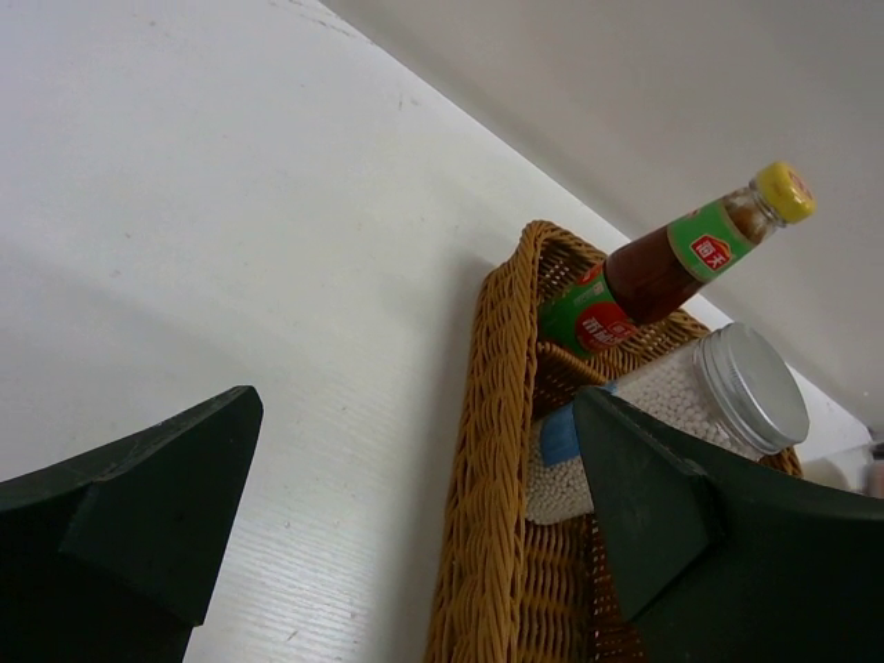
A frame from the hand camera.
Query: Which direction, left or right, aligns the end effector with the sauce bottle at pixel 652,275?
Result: Right.
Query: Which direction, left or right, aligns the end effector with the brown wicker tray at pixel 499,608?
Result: Right.
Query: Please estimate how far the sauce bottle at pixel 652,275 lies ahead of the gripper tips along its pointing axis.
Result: Approx. 147 millimetres.
